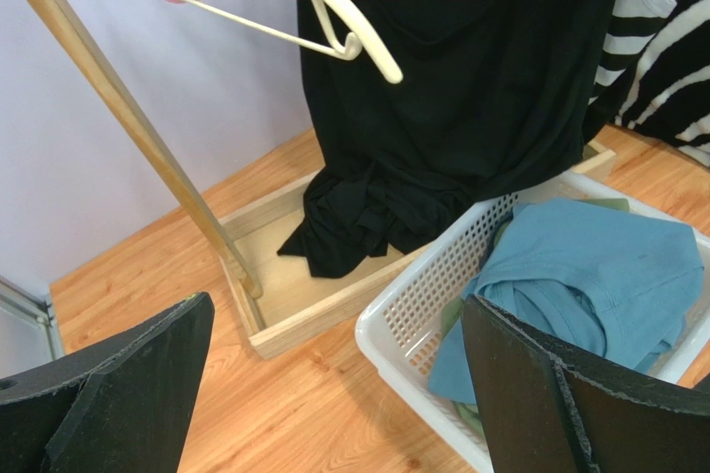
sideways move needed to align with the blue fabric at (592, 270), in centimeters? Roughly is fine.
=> 25 cm right
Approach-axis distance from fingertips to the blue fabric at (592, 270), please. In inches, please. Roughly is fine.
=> 7 in
